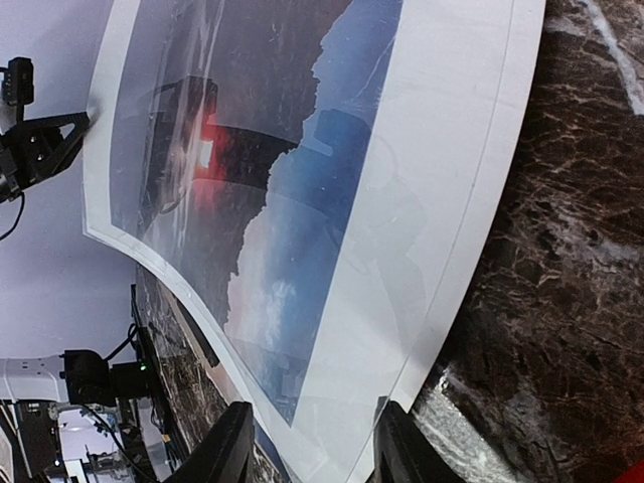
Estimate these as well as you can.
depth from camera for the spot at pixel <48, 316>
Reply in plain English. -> From the lens, the spot at pixel <48, 316> is about 0.558 m away.
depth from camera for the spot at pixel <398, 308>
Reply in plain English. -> The spot at pixel <398, 308> has a depth from the camera of 0.111 m.
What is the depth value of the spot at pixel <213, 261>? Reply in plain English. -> The photo places the spot at pixel <213, 261> at a depth of 0.232 m.
